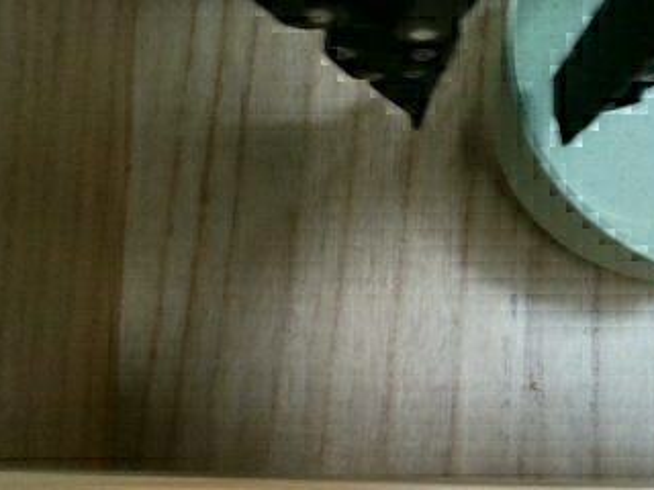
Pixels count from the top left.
**Question:** I'm checking: the point at 544,307 further than 30 cm from the camera? Answer yes or no.
**Answer:** no

**Question:** Tell me the distance between the point at 526,305 and the point at 434,276.
**Answer:** roughly 3.0 cm

**Question:** Looking at this photo, what's the depth of the point at 434,276?
**Answer:** roughly 20.0 cm

**Question:** From where this photo was taken, how far away is the point at 291,96?
**Answer:** roughly 21.1 cm

**Question:** please estimate depth for the point at 203,237
**Answer:** roughly 20.6 cm

**Question:** Please report the distance between the lens and the point at 526,305.
**Answer:** roughly 19.7 cm

**Question:** Please compute the straight-line distance between the point at 511,323 and the point at 203,237.
**Answer:** roughly 10.2 cm

**Question:** Checking: how far is the point at 454,250 from the point at 544,307?
**Answer:** roughly 3.4 cm

